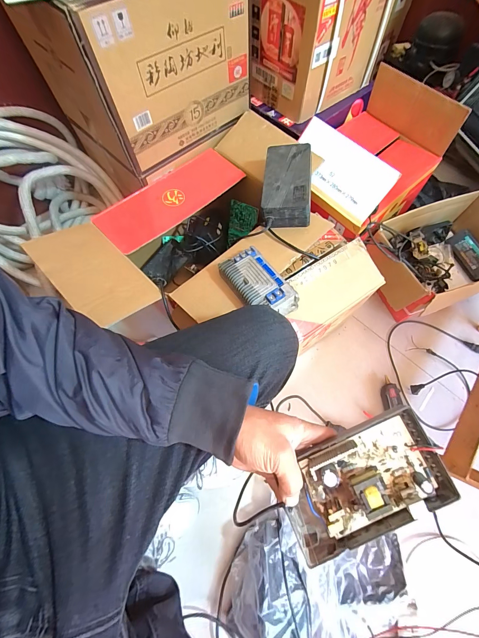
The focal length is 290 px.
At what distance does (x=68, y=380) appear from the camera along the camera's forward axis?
30.6cm

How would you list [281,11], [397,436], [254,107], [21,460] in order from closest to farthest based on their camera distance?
1. [397,436]
2. [21,460]
3. [281,11]
4. [254,107]

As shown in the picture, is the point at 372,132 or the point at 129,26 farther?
the point at 372,132

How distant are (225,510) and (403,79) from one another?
1139 millimetres

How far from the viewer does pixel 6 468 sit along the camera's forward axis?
0.353 meters

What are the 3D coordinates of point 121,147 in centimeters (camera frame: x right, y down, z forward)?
(-25.5, -38.5, 64.1)

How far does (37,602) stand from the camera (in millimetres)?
321

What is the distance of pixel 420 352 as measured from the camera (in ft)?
2.681

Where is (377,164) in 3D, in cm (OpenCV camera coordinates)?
(32.3, -36.2, 61.8)

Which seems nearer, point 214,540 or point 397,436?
point 397,436

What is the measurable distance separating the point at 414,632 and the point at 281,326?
0.670 m

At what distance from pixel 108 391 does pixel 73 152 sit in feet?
2.734

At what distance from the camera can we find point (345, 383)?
807 mm

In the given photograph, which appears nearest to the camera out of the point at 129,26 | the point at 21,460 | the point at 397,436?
the point at 397,436

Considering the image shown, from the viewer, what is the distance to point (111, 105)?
0.544 meters

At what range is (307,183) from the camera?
59.0 centimetres

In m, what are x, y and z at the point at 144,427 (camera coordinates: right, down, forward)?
(-0.091, 0.105, 0.316)

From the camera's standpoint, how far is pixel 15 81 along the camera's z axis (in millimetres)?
731

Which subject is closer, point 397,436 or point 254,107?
point 397,436

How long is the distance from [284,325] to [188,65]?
598mm

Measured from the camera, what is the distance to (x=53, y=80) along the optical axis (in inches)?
25.61

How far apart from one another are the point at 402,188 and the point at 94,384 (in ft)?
2.651

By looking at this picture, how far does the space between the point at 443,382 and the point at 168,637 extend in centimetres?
78.8
